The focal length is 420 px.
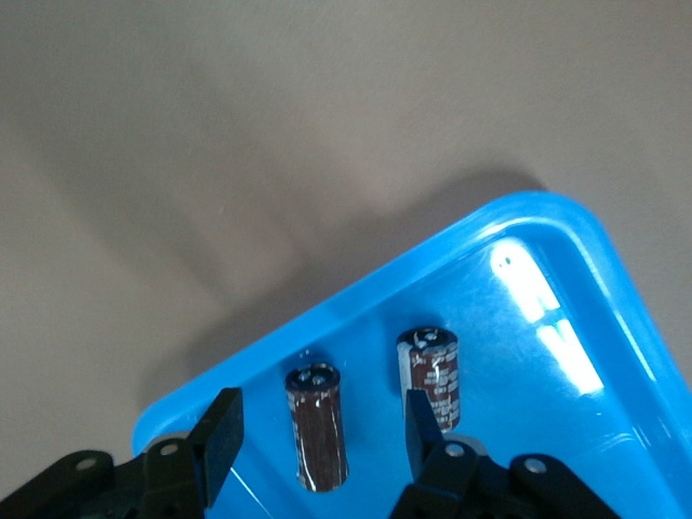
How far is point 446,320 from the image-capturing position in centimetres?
21.8

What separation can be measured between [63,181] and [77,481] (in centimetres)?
17.6

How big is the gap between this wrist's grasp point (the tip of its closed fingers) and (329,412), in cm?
4.6

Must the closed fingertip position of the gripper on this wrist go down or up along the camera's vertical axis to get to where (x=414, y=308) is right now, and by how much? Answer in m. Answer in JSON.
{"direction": "up", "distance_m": 0.039}

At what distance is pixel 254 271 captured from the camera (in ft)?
0.733

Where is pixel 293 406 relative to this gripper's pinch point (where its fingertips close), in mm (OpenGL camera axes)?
(-18, -9, -45)

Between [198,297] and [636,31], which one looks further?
[198,297]

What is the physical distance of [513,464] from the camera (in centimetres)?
10.6

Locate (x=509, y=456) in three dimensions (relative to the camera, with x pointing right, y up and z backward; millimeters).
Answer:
(91, -110, -236)

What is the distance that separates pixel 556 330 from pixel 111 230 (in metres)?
0.240

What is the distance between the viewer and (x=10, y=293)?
9.43 inches

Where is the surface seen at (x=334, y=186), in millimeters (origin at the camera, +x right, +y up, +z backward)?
(-7, 38, -208)

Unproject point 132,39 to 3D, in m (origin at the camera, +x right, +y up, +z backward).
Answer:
(-0.103, 0.107, -0.197)

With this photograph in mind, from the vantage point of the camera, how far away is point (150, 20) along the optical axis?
0.636 feet

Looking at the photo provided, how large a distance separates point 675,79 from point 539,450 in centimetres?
19.6

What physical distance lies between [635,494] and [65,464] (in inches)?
11.00

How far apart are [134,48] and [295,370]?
178 millimetres

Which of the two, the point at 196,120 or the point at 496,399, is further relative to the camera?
the point at 496,399

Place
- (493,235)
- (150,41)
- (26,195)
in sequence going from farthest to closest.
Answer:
(26,195), (150,41), (493,235)

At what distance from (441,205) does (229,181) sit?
0.350 ft

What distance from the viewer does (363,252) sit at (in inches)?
8.47

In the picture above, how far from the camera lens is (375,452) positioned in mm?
244

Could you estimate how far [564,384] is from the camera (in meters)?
0.222

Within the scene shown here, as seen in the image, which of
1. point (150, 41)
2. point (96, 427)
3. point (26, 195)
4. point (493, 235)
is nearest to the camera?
point (493, 235)

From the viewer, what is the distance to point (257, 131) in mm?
204

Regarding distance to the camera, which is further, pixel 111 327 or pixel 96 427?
pixel 96 427

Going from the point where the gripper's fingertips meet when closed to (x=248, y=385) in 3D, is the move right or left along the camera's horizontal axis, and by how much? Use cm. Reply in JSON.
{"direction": "left", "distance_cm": 4.7}
